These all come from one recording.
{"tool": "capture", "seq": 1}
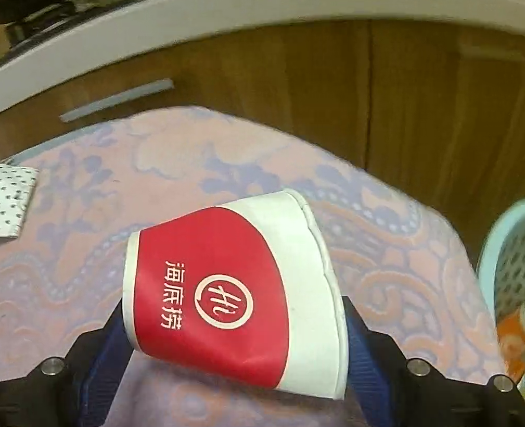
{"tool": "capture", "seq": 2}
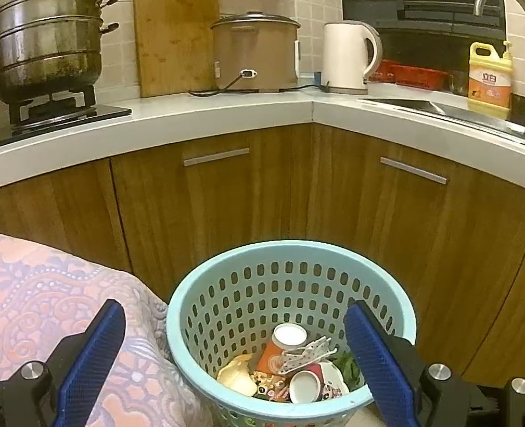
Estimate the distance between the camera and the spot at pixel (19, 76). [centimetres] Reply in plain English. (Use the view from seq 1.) Somewhere near 25.9 cm.
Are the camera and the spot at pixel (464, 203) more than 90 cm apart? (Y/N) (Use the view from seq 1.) N.
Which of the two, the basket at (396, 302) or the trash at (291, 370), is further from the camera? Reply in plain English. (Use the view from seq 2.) The trash lies farther out.
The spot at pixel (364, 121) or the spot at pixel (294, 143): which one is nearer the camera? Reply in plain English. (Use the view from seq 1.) the spot at pixel (294, 143)
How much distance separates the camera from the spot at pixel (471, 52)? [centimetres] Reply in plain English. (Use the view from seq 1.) 32.0 cm.
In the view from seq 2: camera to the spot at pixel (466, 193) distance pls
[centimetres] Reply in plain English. It's about 45.7 cm away.
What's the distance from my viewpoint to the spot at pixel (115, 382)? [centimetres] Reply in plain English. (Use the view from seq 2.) Depth: 17.9 cm.
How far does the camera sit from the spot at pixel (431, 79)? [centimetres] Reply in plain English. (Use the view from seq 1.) Somewhere near 35.2 cm.
